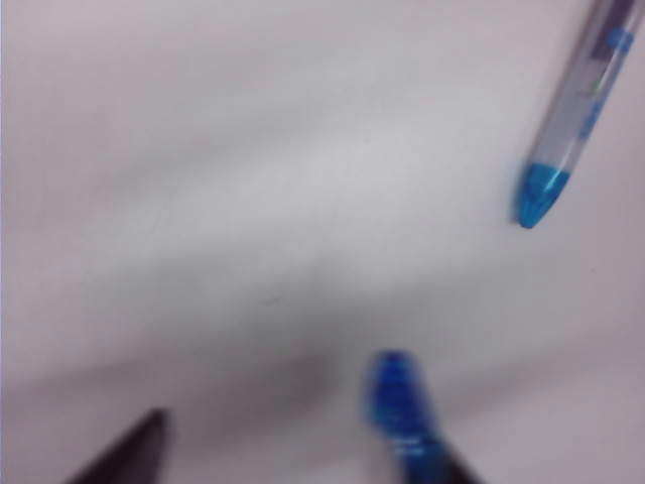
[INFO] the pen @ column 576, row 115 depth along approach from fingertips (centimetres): 6
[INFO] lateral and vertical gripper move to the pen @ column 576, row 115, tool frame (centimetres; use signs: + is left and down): (-7, -5)
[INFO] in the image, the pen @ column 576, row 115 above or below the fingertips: above
